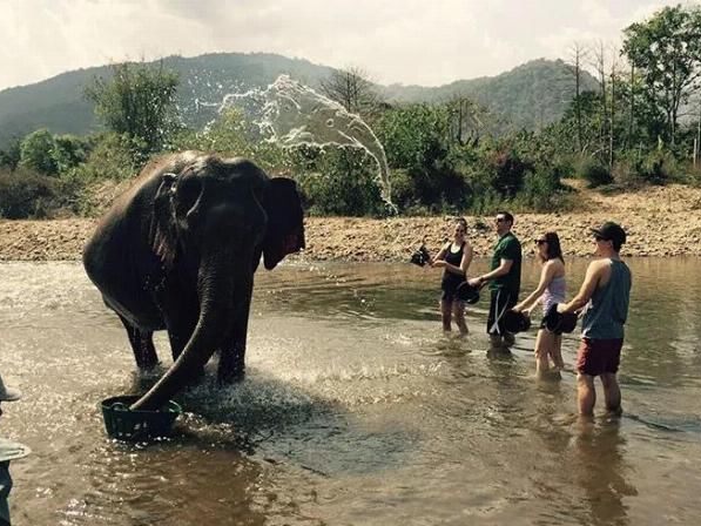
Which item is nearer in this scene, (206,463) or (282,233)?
(206,463)

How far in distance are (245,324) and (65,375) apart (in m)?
2.90

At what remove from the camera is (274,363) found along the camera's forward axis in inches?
398

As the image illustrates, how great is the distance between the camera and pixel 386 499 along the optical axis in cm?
548

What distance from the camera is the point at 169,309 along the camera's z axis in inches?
311

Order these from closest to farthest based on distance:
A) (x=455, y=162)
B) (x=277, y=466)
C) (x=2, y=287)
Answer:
(x=277, y=466) → (x=2, y=287) → (x=455, y=162)

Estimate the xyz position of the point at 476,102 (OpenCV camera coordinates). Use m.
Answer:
(10.97, -14.00, 67.42)

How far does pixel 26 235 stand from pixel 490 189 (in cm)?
2059

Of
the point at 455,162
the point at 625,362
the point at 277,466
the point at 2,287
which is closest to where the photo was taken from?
the point at 277,466

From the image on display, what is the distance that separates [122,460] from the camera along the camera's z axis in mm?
6317

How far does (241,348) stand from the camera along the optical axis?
26.9 ft

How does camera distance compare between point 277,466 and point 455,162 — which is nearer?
point 277,466

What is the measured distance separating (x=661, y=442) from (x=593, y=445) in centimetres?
66

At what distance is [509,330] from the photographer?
9859 mm

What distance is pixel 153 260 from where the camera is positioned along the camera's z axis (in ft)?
27.3

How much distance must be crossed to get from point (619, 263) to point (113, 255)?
18.3ft

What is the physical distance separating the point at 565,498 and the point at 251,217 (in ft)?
12.3

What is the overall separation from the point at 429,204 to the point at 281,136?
7.71 m

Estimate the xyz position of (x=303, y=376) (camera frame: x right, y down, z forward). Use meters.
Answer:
(-0.57, 1.37, 9.36)

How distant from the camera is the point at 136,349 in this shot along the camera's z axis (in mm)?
9896

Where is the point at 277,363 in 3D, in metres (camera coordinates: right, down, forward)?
(-0.96, 1.32, 10.12)

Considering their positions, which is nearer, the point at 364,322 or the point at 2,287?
the point at 364,322

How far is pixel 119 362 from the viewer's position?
1043cm
